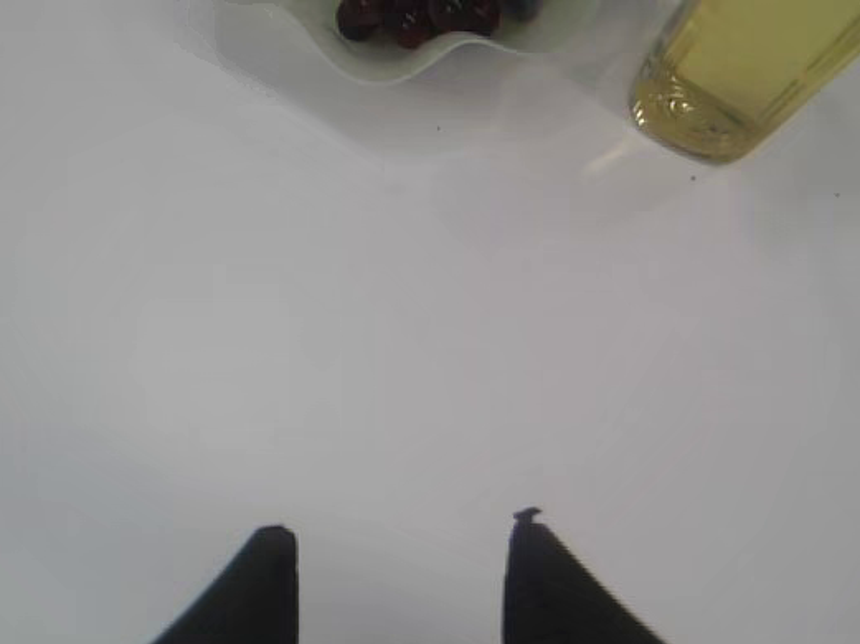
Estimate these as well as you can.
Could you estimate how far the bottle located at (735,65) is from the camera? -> Approx. 314mm.
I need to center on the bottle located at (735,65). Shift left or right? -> Right.
